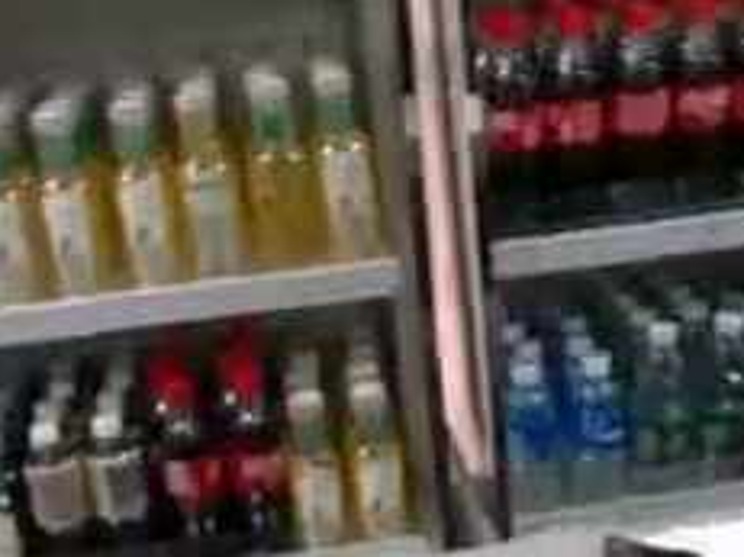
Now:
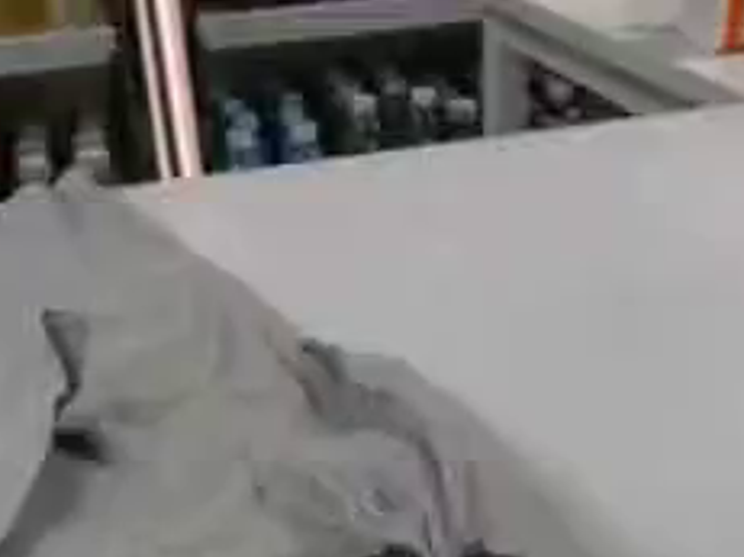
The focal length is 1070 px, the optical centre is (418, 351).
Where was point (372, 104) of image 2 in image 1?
[671, 334]
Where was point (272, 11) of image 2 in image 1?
[566, 236]
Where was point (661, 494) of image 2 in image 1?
out of view
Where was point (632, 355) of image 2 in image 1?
out of view
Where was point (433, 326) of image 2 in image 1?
out of view
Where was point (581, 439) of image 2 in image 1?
out of view
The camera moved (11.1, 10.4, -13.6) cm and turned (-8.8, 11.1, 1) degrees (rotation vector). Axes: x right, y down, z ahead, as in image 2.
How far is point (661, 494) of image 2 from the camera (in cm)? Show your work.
In image 1: out of view, so can't triangulate
Depth ≈ 32.9 cm
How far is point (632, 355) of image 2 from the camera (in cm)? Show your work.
In image 1: out of view, so can't triangulate
Depth ≈ 40.3 cm
